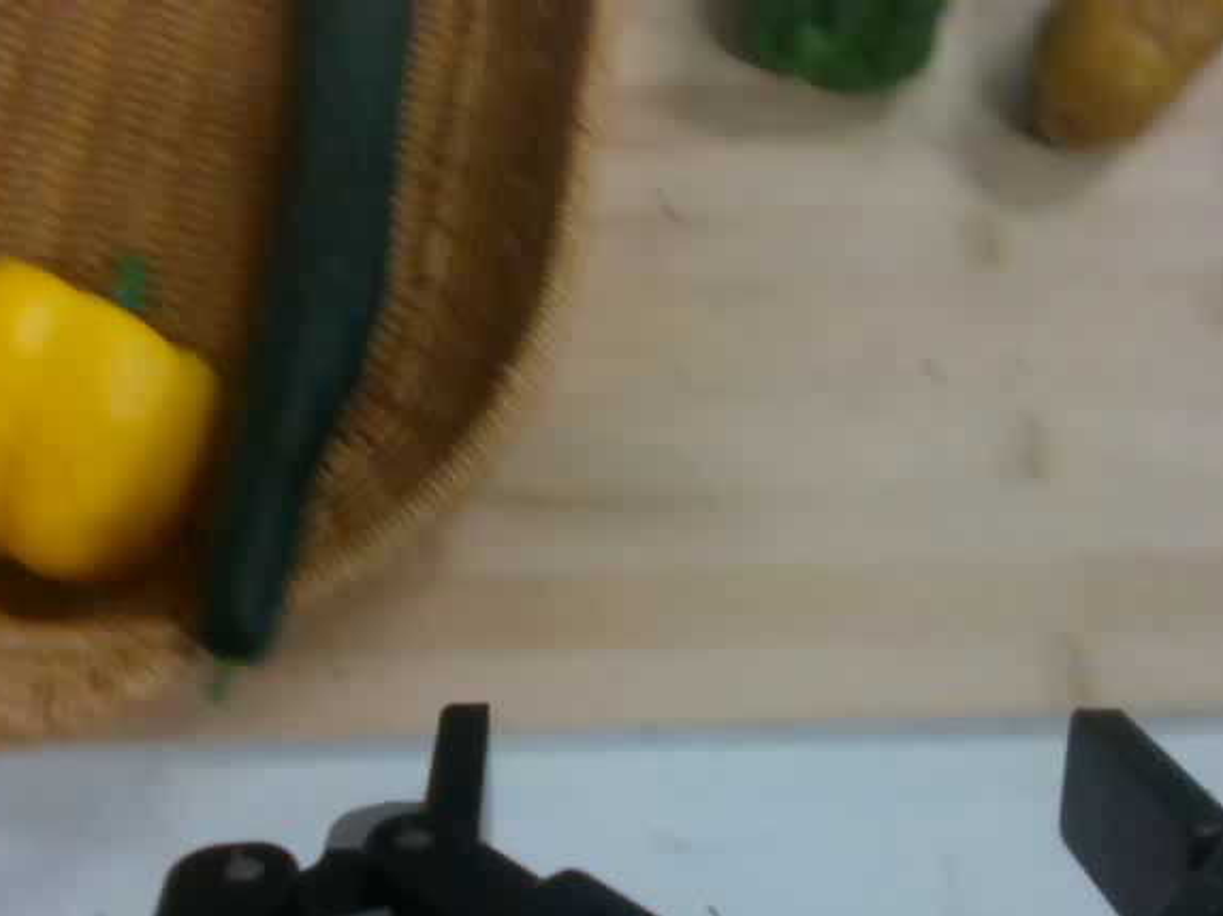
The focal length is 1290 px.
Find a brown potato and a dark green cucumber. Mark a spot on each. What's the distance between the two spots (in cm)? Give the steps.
Brown potato: at (1117, 58), depth ≈ 39.2 cm
Dark green cucumber: at (329, 261), depth ≈ 36.4 cm
Offset in the image plane ≈ 24.1 cm
Depth offset = 39.2 - 36.4 = 2.8 cm
Straight-line distance = √(offset in the image plane² + depth offset²) = √(24.1² + 2.8²) = 24.3 cm
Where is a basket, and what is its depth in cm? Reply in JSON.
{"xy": [50, 133], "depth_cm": 41.8}
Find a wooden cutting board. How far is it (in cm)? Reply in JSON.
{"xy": [880, 447], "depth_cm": 40.9}
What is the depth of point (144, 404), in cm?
35.8
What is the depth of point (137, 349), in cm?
36.0
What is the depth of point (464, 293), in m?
0.398
